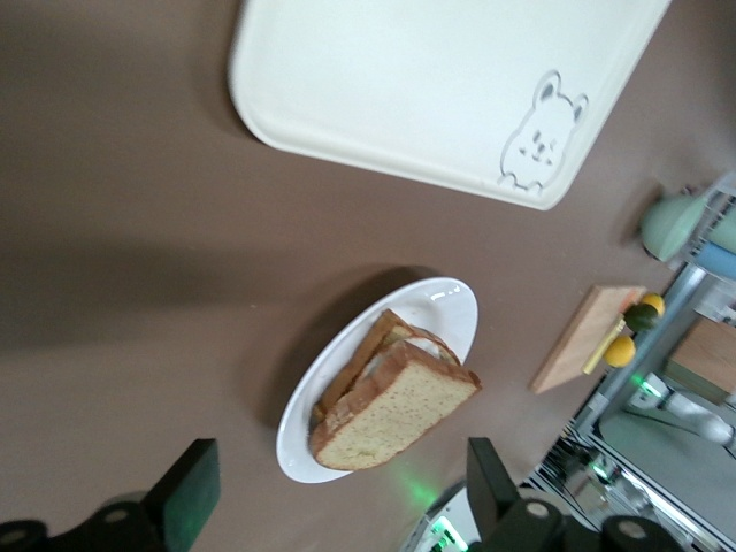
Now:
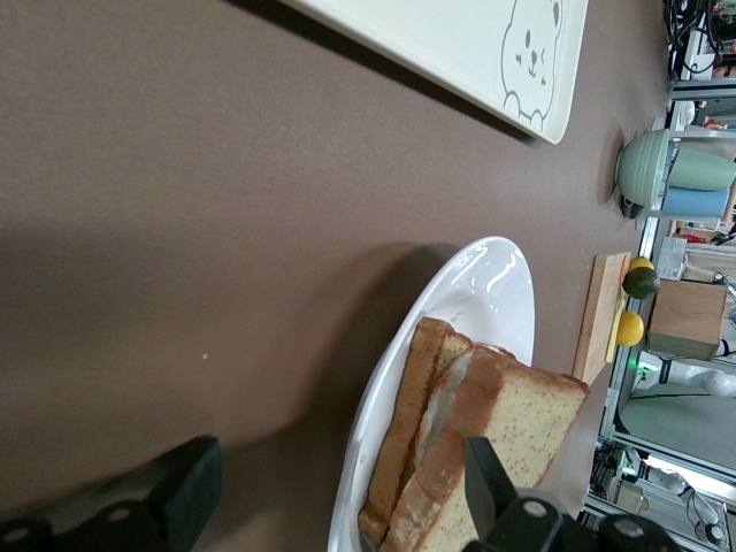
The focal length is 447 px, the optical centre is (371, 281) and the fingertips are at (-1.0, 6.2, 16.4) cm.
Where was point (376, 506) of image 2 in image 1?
[324, 404]
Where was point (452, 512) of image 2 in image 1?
[360, 421]
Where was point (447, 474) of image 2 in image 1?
[362, 400]
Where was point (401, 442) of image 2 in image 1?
[349, 375]
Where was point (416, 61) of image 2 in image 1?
[418, 167]
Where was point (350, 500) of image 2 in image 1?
[307, 395]
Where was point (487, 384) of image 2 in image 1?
[399, 362]
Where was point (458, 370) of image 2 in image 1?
[393, 347]
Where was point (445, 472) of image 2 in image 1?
[362, 399]
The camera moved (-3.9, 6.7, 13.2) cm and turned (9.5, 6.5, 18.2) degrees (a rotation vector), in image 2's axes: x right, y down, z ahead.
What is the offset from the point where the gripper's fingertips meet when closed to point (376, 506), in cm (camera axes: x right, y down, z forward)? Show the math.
In image 1: (324, 404)
Lens distortion: small
Corrected for the turn = (324, 404) rotated by (-9.5, -6.5, -18.2) degrees = (325, 507)
Shift in x = 325 - 376 = -51 px
Pixels from centre = 325 - 371 = -46 px
Depth = (focal length * move right - pixels from centre * move ahead) / shift = (447 * (-3.9) - (-46) * 13.2) / (-51) = (-1743.3 - (-607.2)) / (-51) = -1136.1 / (-51) = 22.3 cm
Right of the camera = (x - centre x) * depth / focal length = (376 - 371) * 22.3 / 447 = 0.2 cm
Down from the camera = (y - centre y) * depth / focal length = (506 - 281) * 22.3 / 447 = 11.2 cm
From the fingertips = (right, down, depth) - fingertips = (0.2, 11.2, 22.3) - (-1.0, 6.2, 16.4) = (1.2, 5.0, 5.9) cm
Would the fingertips close on that exact spot? no
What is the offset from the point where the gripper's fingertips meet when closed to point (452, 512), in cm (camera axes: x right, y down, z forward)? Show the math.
In image 1: (360, 421)
Lens distortion: small
Corrected for the turn = (360, 421) rotated by (-9.5, -6.5, -18.2) degrees = (367, 512)
Shift in x = 367 - 452 = -85 px
Pixels from centre = 367 - 371 = -4 px
Depth = (focal length * move right - pixels from centre * move ahead) / shift = (447 * (-3.9) - (-4) * 13.2) / (-85) = (-1743.3 - (-52.8)) / (-85) = -1690.5 / (-85) = 19.9 cm
Right of the camera = (x - centre x) * depth / focal length = (452 - 371) * 19.9 / 447 = 3.6 cm
Down from the camera = (y - centre y) * depth / focal length = (512 - 281) * 19.9 / 447 = 10.3 cm
From the fingertips = (right, down, depth) - fingertips = (3.6, 10.3, 19.9) - (-1.0, 6.2, 16.4) = (4.6, 4.1, 3.5) cm
Would the fingertips close on that exact spot? no
